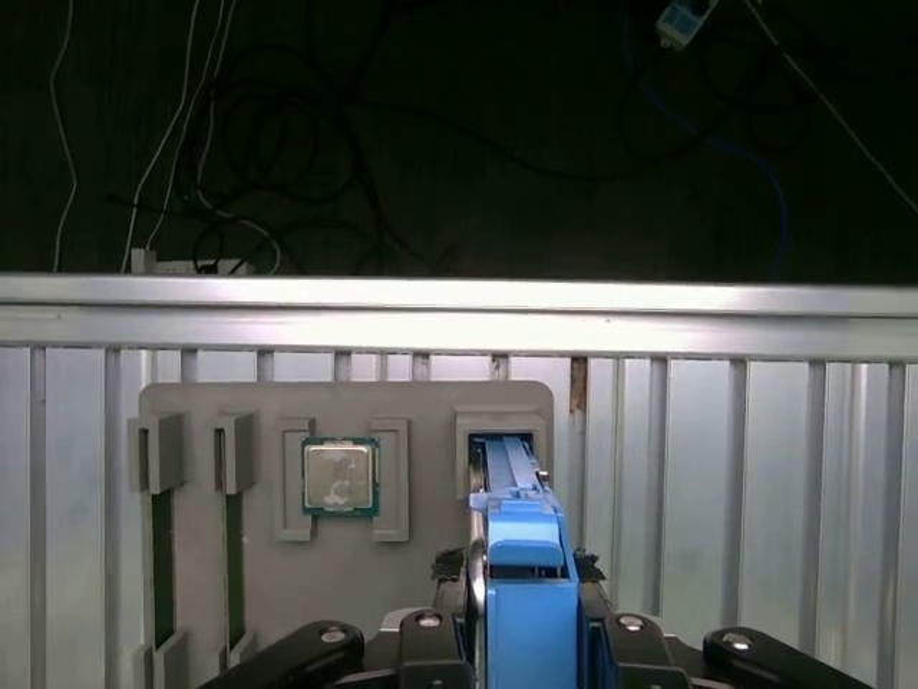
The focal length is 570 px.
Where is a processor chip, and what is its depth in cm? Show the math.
Location: (339, 465)
Edge pixels: (340, 438), (340, 513)
Size in the image = 513 - 438 = 75 px
True size ~ 3.6 cm
Distance from the camera = focal length * true size / size in the image = 570 * 3.6 / 75 = 27.4 cm
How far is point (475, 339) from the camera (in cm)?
28.5
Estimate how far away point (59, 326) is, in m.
0.29
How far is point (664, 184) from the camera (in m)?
1.09
